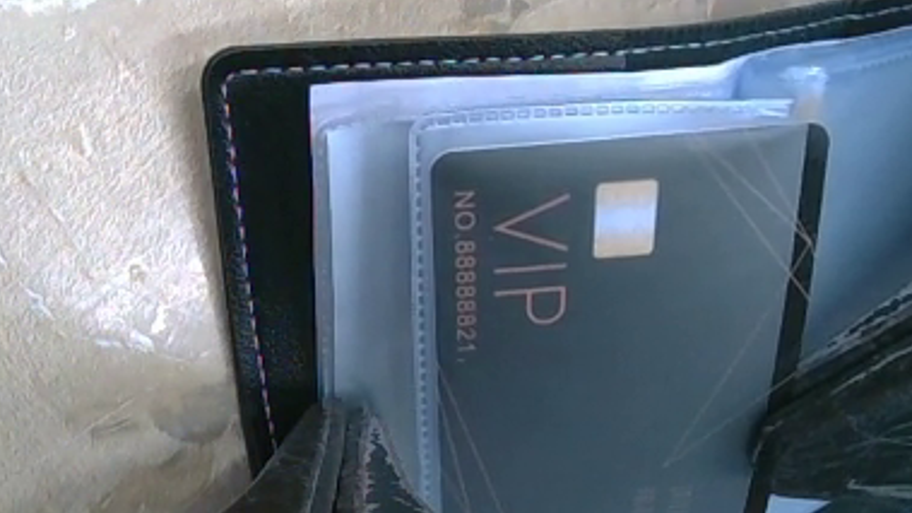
Prompt: How far in the gripper's pointing direction does the black card holder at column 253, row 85 lie beyond the fingertips?
Response: Still 2.1 cm.

Prompt: Are you pointing at the black card holder closely enough that the miss is under 2 cm? Return a boolean.
Response: False

